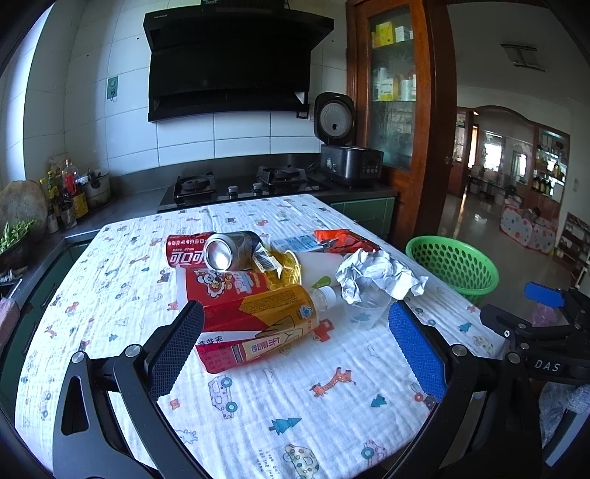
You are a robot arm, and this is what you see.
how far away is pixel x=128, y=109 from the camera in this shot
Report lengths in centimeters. approx. 81.3 cm
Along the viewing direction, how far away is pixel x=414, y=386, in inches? approx. 7.4 in
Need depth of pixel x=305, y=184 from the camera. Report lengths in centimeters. approx. 106.0 cm
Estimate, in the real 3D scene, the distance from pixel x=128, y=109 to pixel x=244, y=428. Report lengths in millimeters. approx. 1378 mm
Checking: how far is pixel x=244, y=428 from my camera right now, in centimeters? approx. 15.4 cm
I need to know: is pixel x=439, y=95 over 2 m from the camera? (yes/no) no
